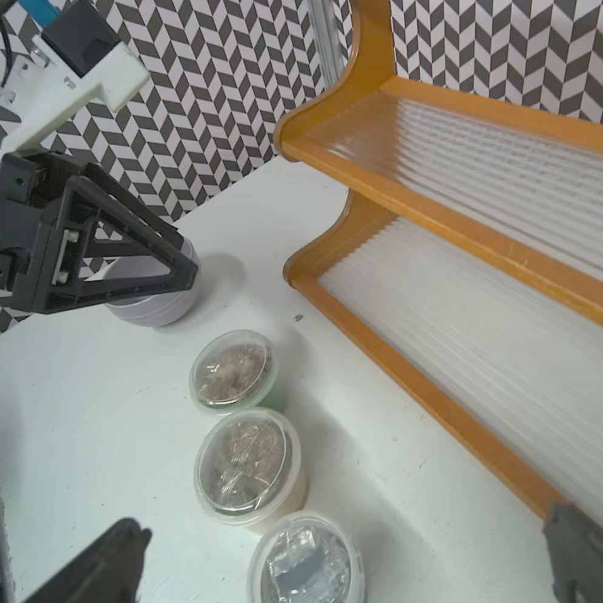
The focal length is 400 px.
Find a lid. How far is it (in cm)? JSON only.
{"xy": [232, 373], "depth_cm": 34.6}
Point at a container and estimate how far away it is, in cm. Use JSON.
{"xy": [305, 577], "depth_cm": 23.8}
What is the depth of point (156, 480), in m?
0.359
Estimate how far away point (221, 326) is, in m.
0.462
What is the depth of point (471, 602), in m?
0.256
